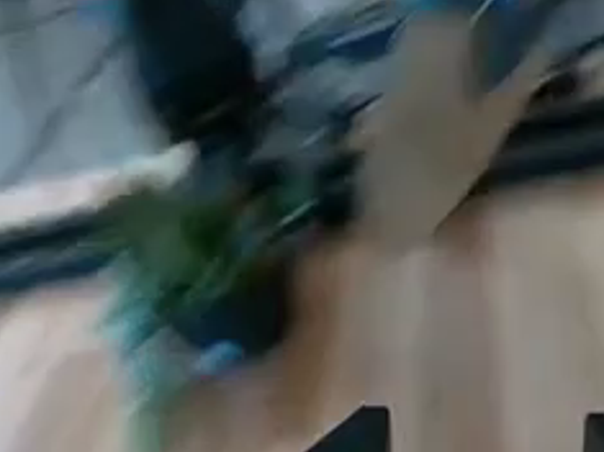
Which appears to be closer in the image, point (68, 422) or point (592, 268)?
point (592, 268)

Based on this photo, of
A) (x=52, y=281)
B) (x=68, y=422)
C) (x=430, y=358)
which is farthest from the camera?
(x=52, y=281)

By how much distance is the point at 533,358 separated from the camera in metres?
0.450

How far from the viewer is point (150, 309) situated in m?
0.488

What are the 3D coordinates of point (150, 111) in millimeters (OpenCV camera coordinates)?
(-93, -70, 548)

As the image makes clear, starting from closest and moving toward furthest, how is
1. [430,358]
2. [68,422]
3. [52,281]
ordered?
[430,358] → [68,422] → [52,281]

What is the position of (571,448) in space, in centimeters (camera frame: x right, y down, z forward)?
(13.2, 10.8, 38.6)

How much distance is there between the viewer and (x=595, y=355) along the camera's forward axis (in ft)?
1.427

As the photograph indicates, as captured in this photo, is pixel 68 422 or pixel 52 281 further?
pixel 52 281

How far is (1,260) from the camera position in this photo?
0.753 meters

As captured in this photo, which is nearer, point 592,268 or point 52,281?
point 592,268

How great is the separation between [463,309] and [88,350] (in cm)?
27.7

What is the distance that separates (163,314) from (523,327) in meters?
0.207

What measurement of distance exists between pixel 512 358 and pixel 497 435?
59 mm

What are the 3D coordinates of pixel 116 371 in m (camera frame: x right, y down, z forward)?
(-0.124, 0.100, 0.581)

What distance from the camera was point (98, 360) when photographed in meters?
0.598

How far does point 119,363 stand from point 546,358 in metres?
0.295

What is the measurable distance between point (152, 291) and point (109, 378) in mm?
122

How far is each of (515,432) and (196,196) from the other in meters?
0.218

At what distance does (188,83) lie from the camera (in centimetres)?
54.2

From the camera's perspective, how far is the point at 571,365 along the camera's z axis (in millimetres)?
435

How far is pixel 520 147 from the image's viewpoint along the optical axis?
623mm

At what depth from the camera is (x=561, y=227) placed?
55.1 cm
